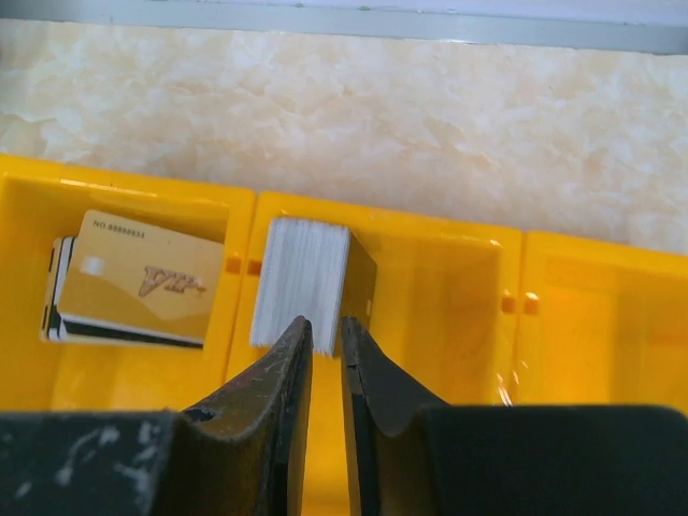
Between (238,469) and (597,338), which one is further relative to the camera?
(597,338)

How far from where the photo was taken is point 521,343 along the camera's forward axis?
0.650 feet

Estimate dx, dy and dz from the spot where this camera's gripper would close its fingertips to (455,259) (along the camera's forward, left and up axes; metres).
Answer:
(0.088, -0.062, 0.021)

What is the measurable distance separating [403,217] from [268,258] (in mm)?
63

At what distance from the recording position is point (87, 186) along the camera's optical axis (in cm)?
20.3

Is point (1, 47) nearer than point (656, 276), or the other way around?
point (656, 276)

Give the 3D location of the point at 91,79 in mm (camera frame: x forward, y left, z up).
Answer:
(291, 160, 113)

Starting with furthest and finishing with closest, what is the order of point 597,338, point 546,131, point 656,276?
point 546,131
point 597,338
point 656,276

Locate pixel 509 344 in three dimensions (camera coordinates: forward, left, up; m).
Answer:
(0.198, -0.070, -0.037)

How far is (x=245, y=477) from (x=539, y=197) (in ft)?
0.923

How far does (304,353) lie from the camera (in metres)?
0.117

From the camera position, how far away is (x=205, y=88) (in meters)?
0.293

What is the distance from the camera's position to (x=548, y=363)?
274 millimetres

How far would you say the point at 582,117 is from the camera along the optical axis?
0.987ft

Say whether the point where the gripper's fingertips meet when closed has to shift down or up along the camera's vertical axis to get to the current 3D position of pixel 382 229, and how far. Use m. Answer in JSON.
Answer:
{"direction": "up", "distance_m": 0.034}

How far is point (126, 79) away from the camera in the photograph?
292 mm

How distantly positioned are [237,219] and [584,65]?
256 millimetres

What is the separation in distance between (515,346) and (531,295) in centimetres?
2.3

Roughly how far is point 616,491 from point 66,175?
22.7 cm

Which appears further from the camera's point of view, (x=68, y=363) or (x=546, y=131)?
(x=546, y=131)

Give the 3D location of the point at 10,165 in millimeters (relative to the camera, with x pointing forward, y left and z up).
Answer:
(200, 146, 41)

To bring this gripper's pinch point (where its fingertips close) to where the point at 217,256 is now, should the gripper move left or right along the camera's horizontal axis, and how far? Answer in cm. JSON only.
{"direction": "left", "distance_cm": 6.3}

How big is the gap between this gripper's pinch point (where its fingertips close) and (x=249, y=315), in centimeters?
5.6

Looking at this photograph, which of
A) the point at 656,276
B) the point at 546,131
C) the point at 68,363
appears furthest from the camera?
the point at 546,131

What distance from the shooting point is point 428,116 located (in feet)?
0.969

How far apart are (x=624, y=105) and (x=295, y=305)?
0.263m

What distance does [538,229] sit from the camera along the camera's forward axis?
28.8cm
